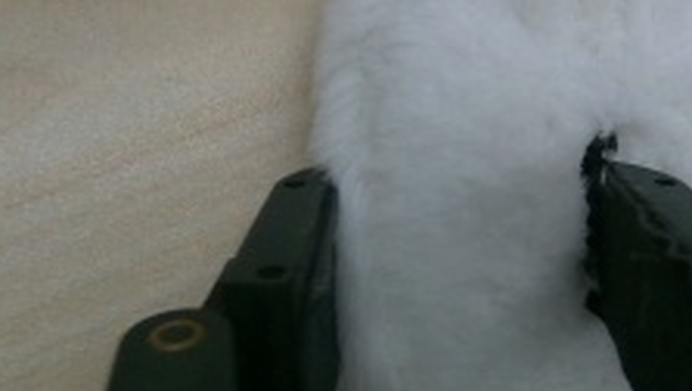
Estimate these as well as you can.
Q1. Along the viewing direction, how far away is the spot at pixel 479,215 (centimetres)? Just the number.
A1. 9.7

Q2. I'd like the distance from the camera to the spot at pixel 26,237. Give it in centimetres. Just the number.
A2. 10.5

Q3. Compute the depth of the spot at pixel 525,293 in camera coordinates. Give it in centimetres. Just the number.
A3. 9.6

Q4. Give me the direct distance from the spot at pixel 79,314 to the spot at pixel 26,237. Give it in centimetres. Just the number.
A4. 1.4

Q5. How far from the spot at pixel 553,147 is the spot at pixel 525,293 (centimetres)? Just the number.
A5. 2.3

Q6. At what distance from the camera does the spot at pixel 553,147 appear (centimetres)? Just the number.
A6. 10.1

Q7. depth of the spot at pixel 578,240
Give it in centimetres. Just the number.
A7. 9.9

